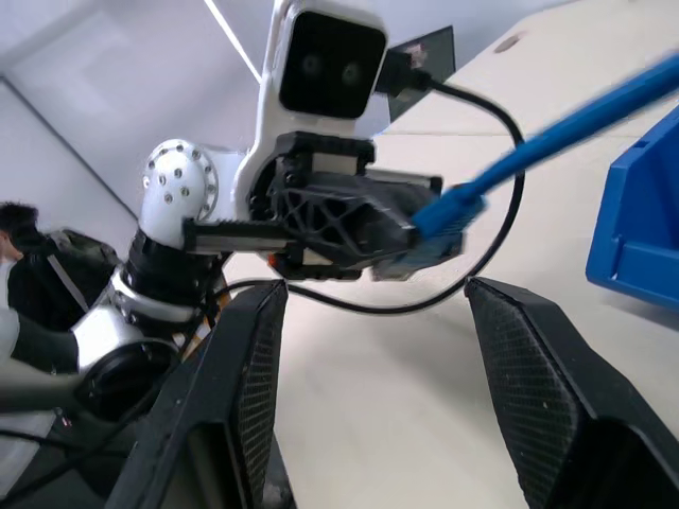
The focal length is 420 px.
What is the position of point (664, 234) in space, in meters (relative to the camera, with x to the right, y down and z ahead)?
(0.178, -0.011, 0.221)

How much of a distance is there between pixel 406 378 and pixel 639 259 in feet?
0.525

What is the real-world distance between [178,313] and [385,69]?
8.16 inches

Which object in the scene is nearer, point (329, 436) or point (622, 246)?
point (622, 246)

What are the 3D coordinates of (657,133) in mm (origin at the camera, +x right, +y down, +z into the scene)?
(169, -64, 216)

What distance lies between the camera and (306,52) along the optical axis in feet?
0.546

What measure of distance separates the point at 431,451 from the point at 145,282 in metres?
0.208

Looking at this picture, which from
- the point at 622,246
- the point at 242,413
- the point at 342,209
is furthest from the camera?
the point at 622,246

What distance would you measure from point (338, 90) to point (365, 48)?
20 millimetres

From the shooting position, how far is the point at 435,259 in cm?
11.5

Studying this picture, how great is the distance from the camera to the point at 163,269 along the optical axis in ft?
0.889

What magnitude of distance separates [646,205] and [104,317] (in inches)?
13.25

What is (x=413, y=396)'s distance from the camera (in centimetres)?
28.2

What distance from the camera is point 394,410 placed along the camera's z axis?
281 millimetres

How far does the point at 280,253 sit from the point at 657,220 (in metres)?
0.200

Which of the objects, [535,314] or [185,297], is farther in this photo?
[185,297]

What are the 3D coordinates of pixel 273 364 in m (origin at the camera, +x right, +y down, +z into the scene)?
(-0.011, 0.021, 0.079)

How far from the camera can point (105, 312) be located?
0.289 meters

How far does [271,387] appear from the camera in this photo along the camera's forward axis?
0.253ft

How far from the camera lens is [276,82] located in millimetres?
171

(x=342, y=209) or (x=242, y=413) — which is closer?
(x=242, y=413)

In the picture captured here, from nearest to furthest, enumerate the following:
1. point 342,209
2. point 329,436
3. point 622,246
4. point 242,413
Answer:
point 242,413
point 342,209
point 622,246
point 329,436

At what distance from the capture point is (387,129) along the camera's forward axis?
0.767 meters
